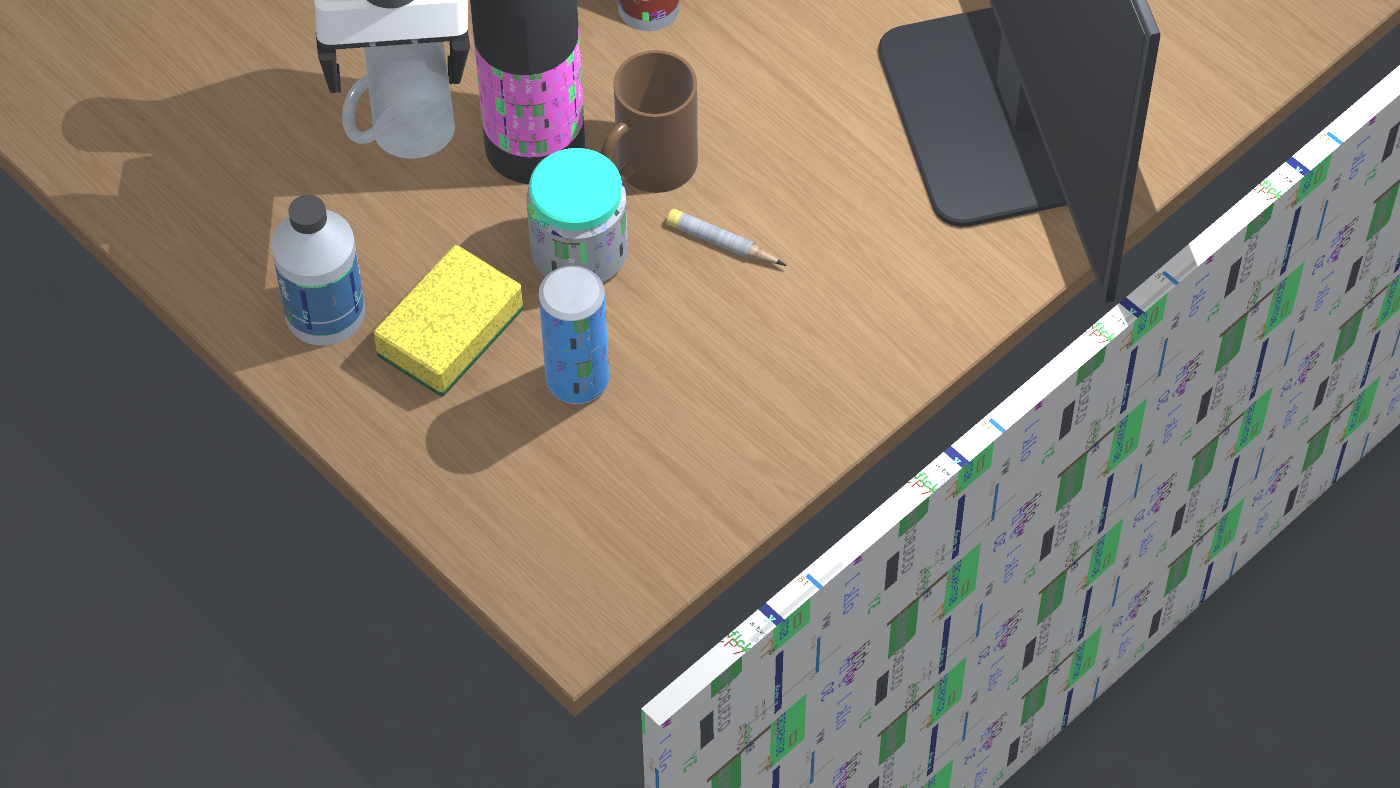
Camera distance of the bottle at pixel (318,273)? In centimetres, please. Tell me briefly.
279 cm from the camera.
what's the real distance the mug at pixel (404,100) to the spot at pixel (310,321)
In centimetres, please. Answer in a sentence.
They're about 22 cm apart.
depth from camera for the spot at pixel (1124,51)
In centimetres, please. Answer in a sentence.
I'd say 254 cm.
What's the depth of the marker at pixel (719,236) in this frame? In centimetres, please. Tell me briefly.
Roughly 292 cm from the viewpoint.
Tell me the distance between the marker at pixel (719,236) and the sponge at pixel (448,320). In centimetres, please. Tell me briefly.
About 25 cm apart.
